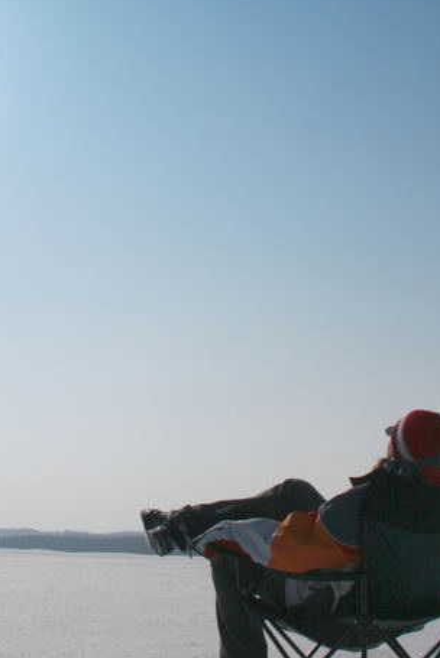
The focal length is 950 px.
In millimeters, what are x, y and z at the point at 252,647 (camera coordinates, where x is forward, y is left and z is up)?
(5114, -145, -1580)

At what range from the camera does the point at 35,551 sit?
14096 mm

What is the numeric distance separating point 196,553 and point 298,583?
2.25ft

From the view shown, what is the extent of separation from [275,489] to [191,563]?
25.8 feet

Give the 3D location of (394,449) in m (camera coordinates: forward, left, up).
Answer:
(4.69, -0.80, -0.55)

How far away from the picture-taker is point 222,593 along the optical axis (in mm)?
5163

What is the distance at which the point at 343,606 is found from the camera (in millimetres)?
4560

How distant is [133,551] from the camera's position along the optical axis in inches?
608

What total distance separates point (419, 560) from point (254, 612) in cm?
87

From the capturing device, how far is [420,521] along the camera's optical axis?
4542 mm

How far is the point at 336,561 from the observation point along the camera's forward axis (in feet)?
14.6

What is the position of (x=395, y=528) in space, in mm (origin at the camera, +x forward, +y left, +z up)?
(4487, -762, -870)

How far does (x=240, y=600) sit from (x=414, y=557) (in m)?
0.95

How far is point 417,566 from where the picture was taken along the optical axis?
15.1ft

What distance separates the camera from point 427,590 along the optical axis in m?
4.70

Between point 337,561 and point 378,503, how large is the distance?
12.3 inches

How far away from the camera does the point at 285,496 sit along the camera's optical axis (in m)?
5.39
